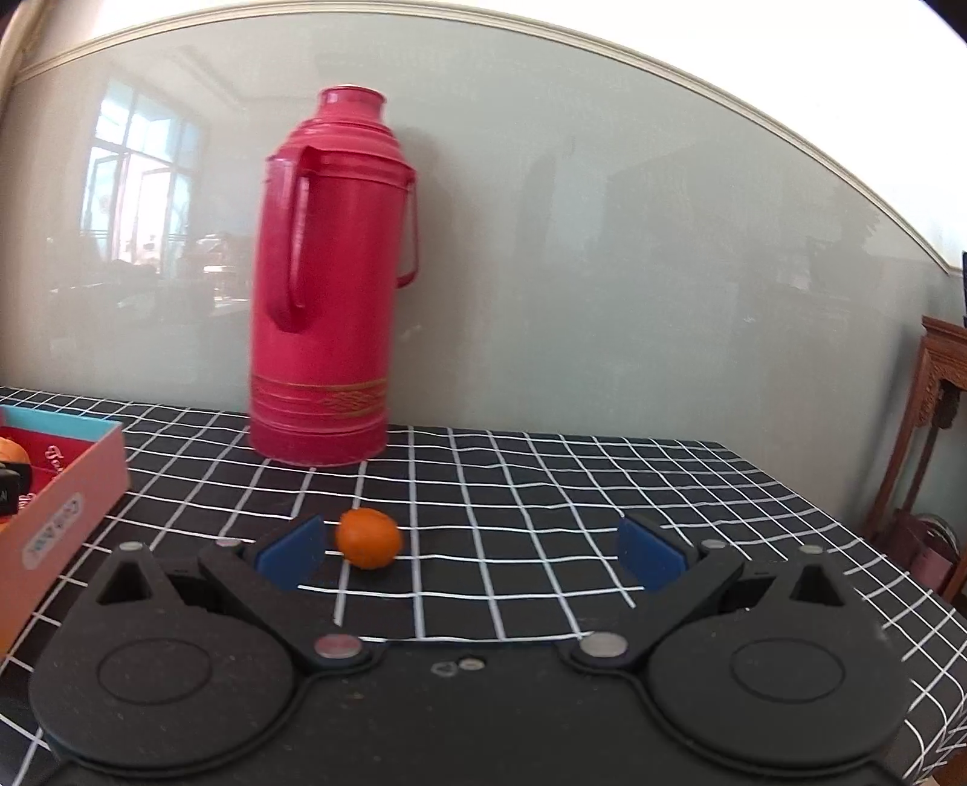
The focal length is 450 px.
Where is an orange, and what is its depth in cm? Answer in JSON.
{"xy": [367, 535], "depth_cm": 25.5}
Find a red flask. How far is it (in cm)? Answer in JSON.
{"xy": [340, 178], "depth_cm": 31.9}
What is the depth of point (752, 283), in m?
0.563
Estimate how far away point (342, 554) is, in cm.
27.6
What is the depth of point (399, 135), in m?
0.443
